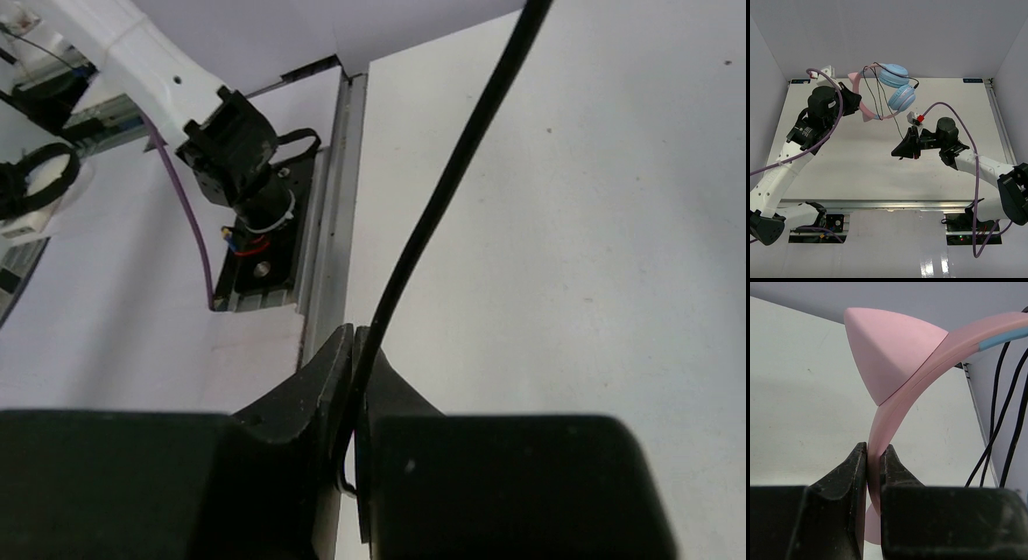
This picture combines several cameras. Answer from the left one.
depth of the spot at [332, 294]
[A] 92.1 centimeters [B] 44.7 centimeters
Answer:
B
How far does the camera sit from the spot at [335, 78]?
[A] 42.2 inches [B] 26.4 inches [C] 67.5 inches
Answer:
B
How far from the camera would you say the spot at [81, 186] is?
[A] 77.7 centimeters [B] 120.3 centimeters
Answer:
A
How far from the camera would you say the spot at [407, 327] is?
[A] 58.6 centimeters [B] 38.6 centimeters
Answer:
B
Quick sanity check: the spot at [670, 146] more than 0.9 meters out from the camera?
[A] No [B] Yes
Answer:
A
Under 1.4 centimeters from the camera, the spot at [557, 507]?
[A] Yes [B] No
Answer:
B
